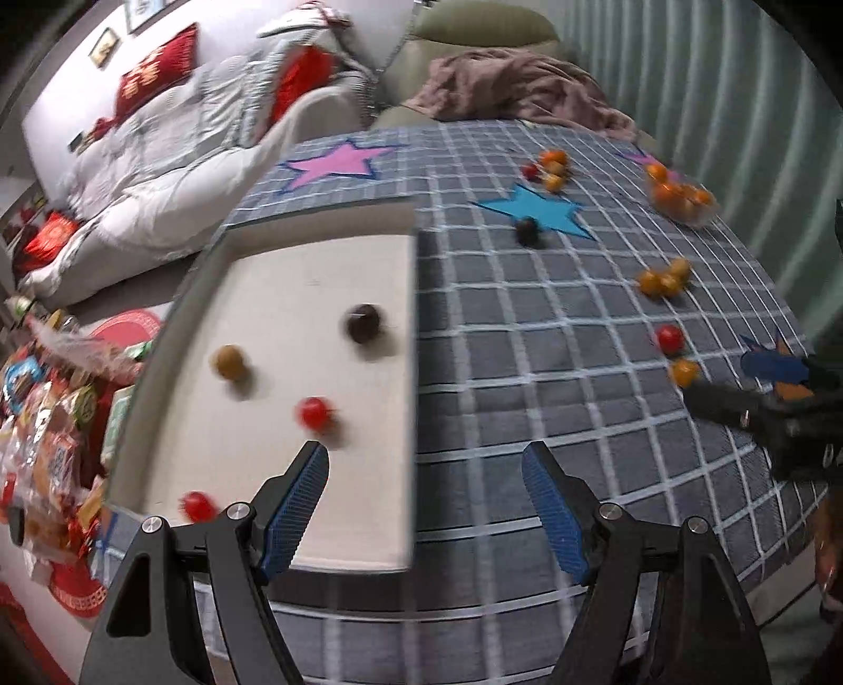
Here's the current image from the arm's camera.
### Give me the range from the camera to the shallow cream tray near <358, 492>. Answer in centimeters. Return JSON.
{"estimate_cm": 16.1}

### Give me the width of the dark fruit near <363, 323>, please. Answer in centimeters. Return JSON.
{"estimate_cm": 2.6}

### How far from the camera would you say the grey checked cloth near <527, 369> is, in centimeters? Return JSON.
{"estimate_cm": 19.9}

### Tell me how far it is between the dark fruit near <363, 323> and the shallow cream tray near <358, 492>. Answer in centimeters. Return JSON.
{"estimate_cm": 10.1}

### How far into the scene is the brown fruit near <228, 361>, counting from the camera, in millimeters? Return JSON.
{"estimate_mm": 187}

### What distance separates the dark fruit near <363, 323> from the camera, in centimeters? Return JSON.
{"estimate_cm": 19.9}

